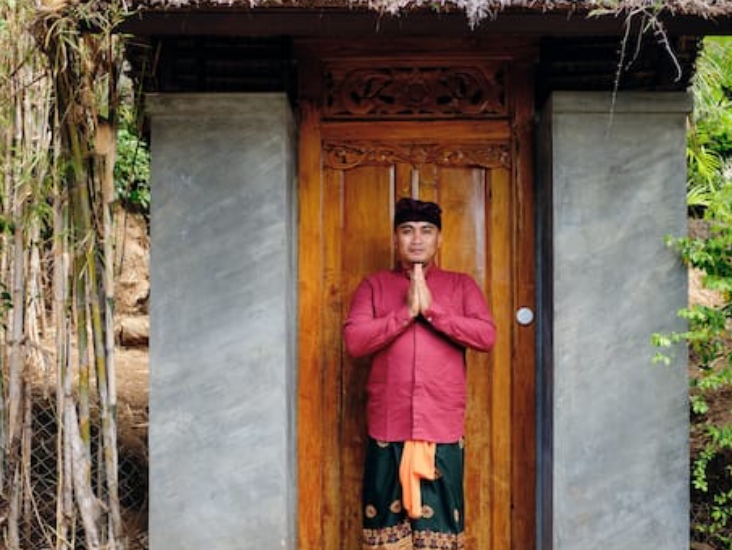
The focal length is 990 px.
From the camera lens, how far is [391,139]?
15.4ft

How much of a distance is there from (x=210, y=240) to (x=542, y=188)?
154 centimetres

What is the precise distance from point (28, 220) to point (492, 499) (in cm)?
250

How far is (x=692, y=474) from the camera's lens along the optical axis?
523cm

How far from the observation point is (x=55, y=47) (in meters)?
4.36

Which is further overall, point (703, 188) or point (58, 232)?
point (703, 188)

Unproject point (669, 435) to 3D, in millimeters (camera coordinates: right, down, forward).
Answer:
(1337, 708, 4275)

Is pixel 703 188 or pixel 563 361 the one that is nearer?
pixel 563 361

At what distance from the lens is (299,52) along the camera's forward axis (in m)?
4.69

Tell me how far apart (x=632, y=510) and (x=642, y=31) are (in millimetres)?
2027

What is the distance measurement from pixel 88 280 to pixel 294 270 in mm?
930

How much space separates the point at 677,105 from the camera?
4.34 m

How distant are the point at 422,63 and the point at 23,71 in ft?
6.05

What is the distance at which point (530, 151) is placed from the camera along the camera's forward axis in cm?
468

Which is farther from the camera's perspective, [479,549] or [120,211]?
[120,211]

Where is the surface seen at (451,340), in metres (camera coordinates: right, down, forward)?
(0.38, 0.29, 4.35)

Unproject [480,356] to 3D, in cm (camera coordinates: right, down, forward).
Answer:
(55, 39, 468)

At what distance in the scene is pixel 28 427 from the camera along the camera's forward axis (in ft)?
15.2

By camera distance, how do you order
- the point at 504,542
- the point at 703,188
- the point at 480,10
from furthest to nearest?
the point at 703,188
the point at 504,542
the point at 480,10

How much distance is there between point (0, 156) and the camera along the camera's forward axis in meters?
4.57

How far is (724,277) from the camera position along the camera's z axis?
4.29 m

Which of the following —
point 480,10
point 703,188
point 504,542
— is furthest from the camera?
point 703,188

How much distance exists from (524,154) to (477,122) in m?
0.27
